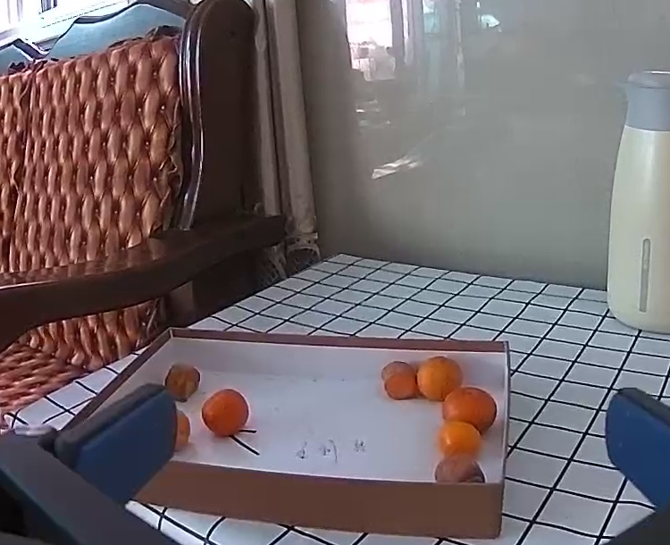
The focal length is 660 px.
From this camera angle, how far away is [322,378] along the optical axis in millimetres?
635

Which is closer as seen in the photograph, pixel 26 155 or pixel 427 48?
pixel 427 48

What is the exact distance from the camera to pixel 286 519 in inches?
17.32

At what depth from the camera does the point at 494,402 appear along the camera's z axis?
1.708 feet

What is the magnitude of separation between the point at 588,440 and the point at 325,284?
0.48 m

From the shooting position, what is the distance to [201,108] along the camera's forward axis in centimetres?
92.2

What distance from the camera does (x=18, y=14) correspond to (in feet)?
5.74

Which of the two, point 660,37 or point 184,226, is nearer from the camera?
point 660,37

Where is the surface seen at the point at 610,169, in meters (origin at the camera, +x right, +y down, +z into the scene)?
(0.343, -0.128, 0.779)

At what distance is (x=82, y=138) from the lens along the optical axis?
1.07m

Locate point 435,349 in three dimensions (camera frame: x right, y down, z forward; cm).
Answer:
(9.0, 7.1, 60.1)

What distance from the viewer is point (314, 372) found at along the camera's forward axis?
2.087 ft

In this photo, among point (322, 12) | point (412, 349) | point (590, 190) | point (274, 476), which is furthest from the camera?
point (322, 12)

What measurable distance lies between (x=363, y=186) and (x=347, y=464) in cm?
58.5

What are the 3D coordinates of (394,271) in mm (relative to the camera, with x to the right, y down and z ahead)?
(83, -2, 937)

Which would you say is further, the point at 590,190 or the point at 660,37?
the point at 590,190

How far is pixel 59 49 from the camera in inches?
47.02

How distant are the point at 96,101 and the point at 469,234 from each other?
2.132 ft

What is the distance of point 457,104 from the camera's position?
2.898 ft

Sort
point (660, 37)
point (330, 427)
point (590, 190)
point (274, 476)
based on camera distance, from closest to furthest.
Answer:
1. point (274, 476)
2. point (330, 427)
3. point (660, 37)
4. point (590, 190)

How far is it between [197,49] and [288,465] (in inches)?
24.83

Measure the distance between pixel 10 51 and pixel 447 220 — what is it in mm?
1073

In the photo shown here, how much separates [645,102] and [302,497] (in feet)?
1.64
